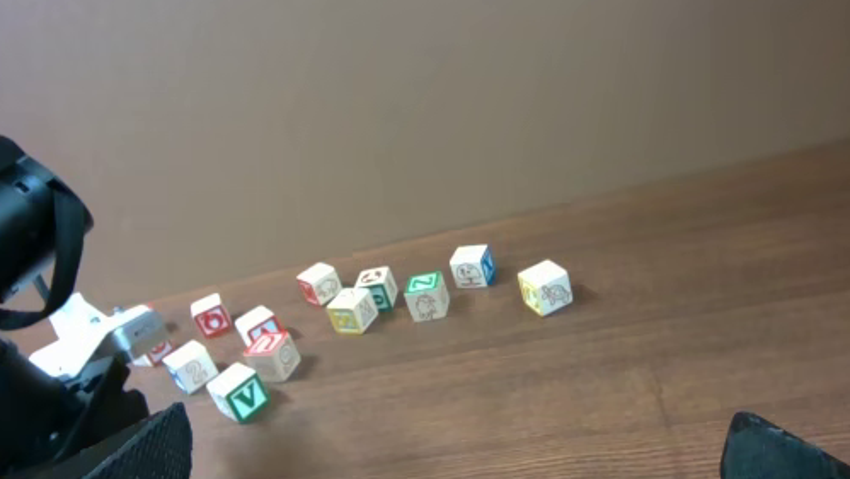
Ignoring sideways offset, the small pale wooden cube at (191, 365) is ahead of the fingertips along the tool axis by 12.3 in.
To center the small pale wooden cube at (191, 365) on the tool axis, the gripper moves 9.1 in left and 9.0 in down.
